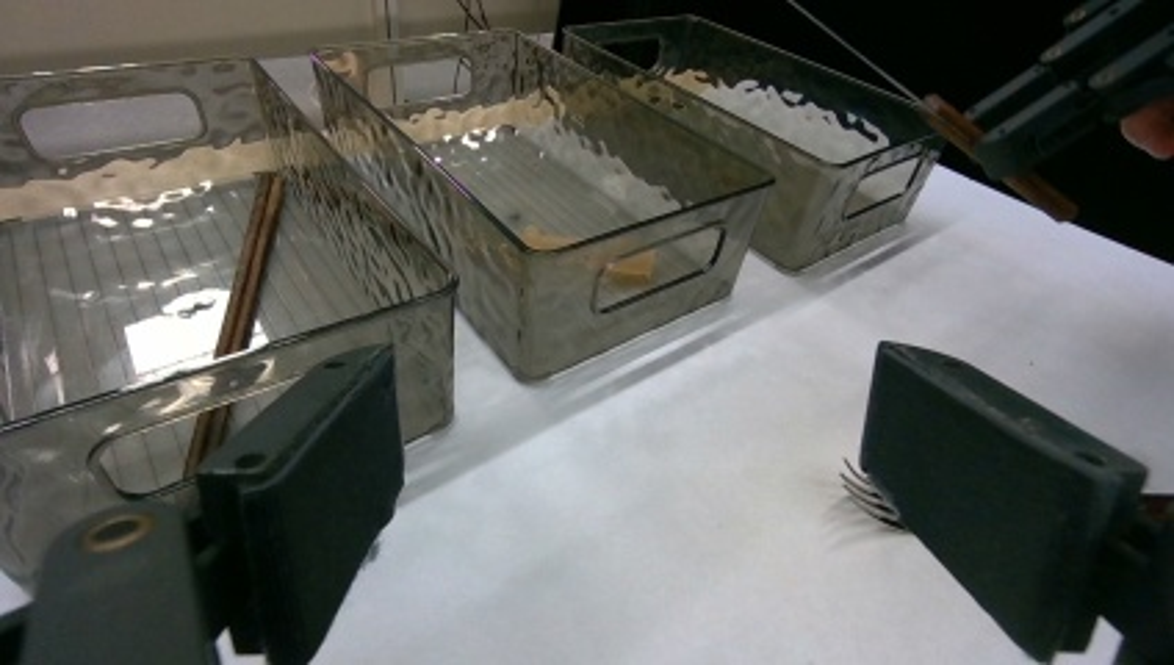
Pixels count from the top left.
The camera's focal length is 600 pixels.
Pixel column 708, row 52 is 52 mm above the tabletop.
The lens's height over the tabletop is 209 mm.
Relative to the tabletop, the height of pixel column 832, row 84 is 68 mm.
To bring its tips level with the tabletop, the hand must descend 130 mm.
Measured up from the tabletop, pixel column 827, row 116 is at 45 mm.
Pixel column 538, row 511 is 0 mm above the tabletop.
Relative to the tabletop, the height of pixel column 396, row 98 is 37 mm.
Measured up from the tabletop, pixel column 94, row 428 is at 69 mm.
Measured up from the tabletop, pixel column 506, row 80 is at 42 mm.
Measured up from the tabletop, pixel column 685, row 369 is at 0 mm.
